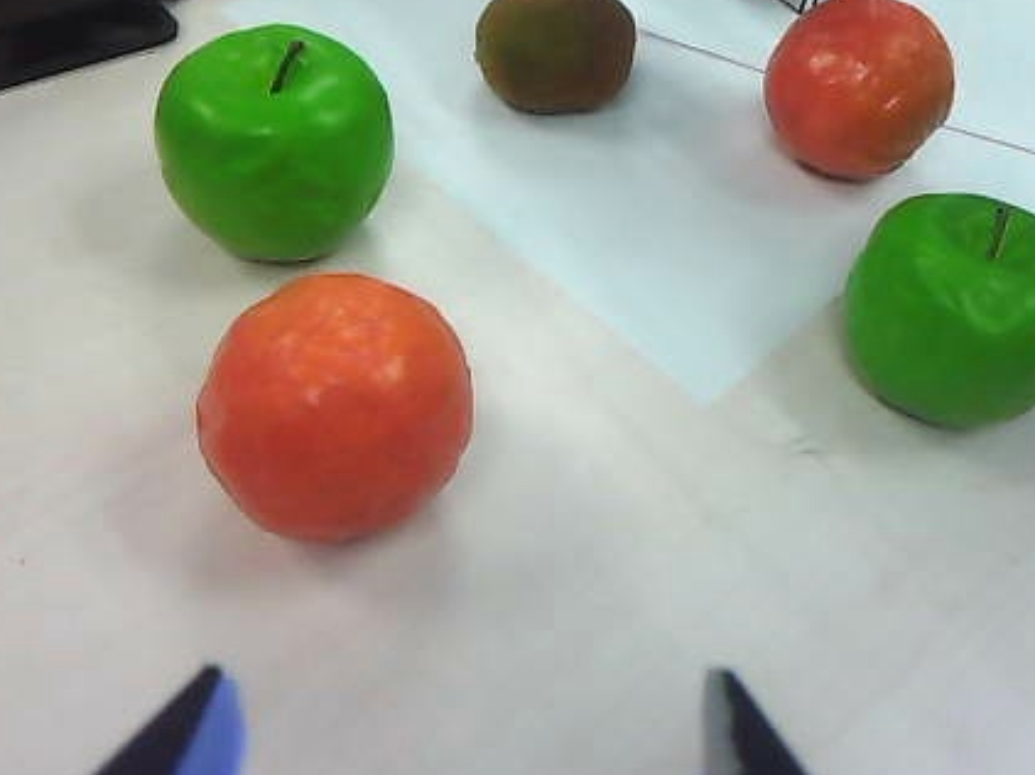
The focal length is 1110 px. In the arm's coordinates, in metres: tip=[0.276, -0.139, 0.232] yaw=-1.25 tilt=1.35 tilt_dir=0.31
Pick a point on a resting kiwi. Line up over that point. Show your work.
Resting kiwi: pixel (555, 47)
Spot straight below the gripper: below the picture
Gap right in the picture ≈ 0.007 m
Gap up in the picture ≈ 0.355 m
Picture right, in the arm's axes = (cos(yaw), sin(yaw)) = (cos(-1.25), sin(-1.25)) = (0.315, -0.949)
Picture up, in the arm's axes = (-sin(yaw), cos(yaw)) = (0.949, 0.315)
Move = gap right × picture right + gap up × picture up = 0.007 × (0.315, -0.949) + 0.355 × (0.949, 0.315) = (0.339, 0.105) m
New position = tip + move = (0.276, -0.139) + (0.339, 0.105) = (0.615, -0.034) m
Distance to move = √(0.339² + 0.105²) = 0.355 m
Lined up to begin with (within 0.02 m)? 0.355 ≥ 0.02, so no
